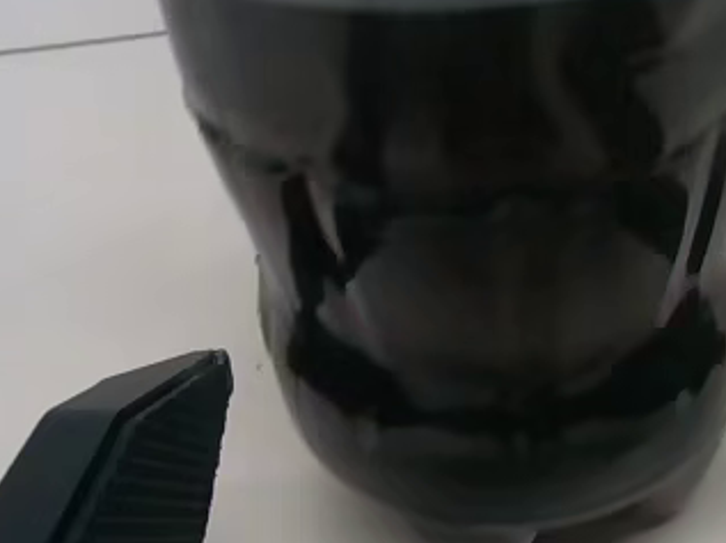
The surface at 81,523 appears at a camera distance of 6.8 cm.
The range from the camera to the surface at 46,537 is 6.5 cm.
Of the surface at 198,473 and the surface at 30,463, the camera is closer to the surface at 30,463.
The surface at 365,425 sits 9.5 cm from the camera.
